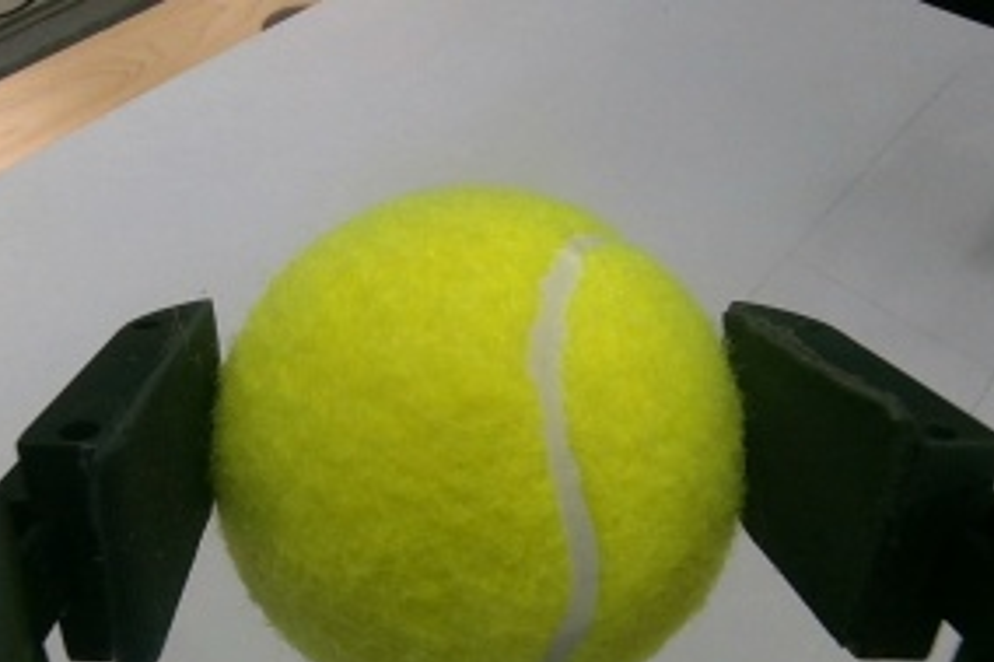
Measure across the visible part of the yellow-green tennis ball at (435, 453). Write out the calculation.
Physical span: about 6.6 cm
Edge pixels: (218, 453), (740, 453)
Span in pixels = 740 - 218 = 522 px
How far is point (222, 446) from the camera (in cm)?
10.0
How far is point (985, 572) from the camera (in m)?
0.07
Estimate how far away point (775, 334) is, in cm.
9.7
